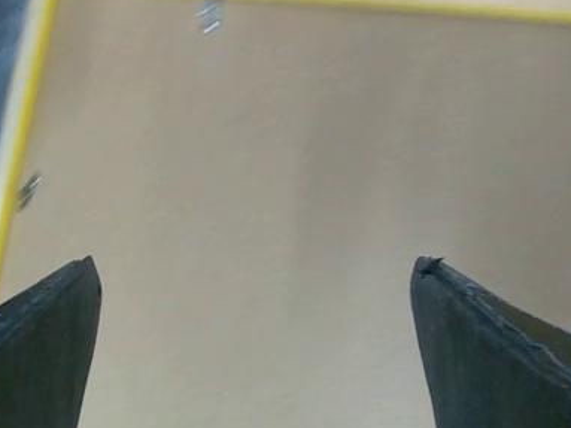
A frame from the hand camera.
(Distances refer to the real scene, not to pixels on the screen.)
pixel [546, 270]–pixel [521, 158] distance:
4.0 cm.
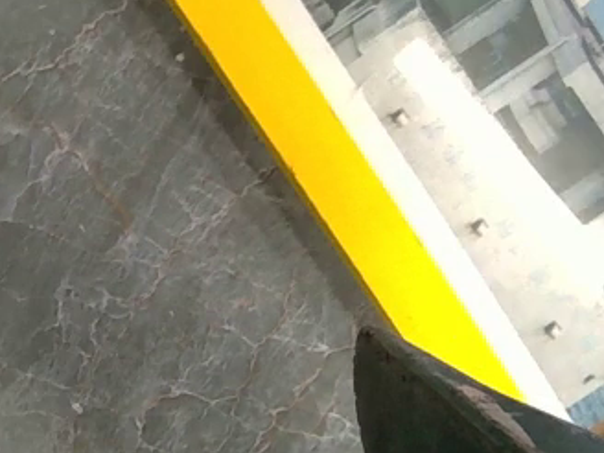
pixel [459, 361]–pixel [35, 69] distance:
15.8 cm.
